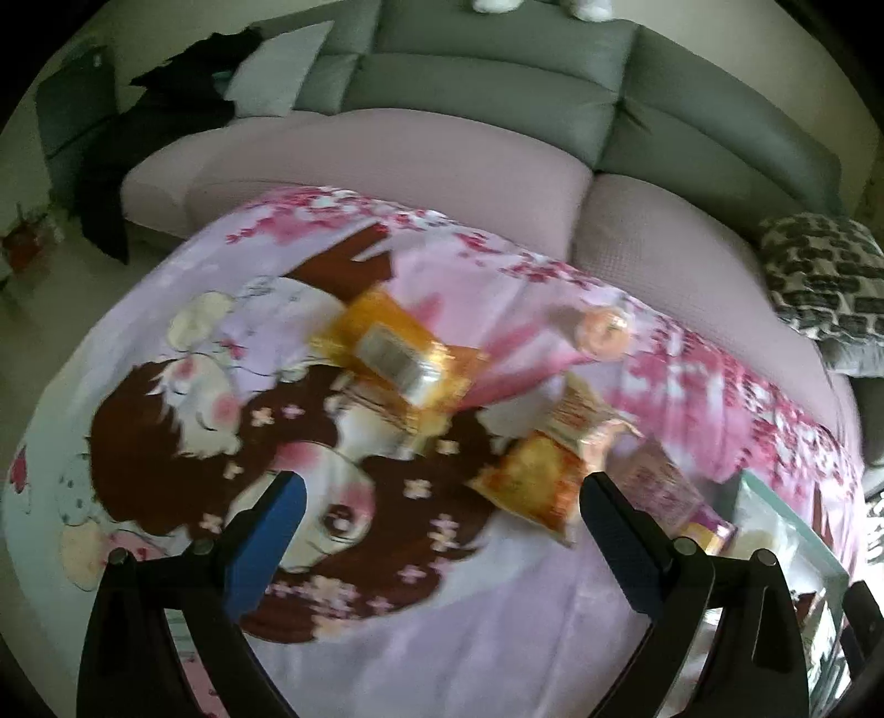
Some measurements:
Prompt: Width across the barcode at (397, 362), please. [centimetres] Tell me briefly.
Response: About 2.2 centimetres across.

Prompt: Which is the closer of the two, the pink sofa seat at (498, 180) or the orange-and-cream Swiss roll packet at (535, 482)? Tell me briefly.
Response: Should be the orange-and-cream Swiss roll packet.

